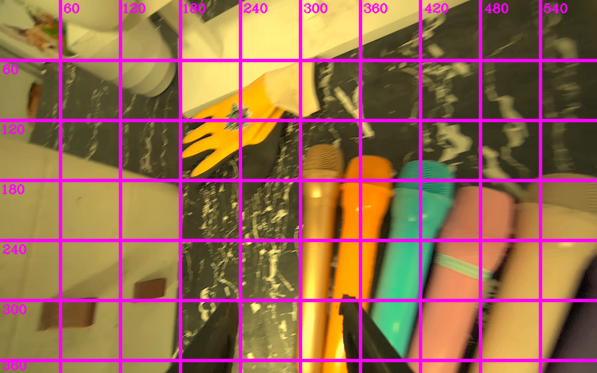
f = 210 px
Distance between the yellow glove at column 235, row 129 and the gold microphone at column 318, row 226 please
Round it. 17 cm.
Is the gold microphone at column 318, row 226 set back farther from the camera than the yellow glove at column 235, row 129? No.
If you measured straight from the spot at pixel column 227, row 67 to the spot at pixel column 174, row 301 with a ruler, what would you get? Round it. 33 cm.
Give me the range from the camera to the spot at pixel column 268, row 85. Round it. 28 cm.
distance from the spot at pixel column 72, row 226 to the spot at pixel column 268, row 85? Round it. 25 cm.
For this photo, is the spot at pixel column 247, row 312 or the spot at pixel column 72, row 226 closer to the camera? The spot at pixel column 72, row 226.
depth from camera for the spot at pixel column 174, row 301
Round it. 29 cm.
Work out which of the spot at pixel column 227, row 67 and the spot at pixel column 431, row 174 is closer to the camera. The spot at pixel column 431, row 174.
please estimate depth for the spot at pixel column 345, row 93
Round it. 27 cm.
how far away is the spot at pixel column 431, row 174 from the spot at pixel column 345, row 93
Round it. 15 cm.
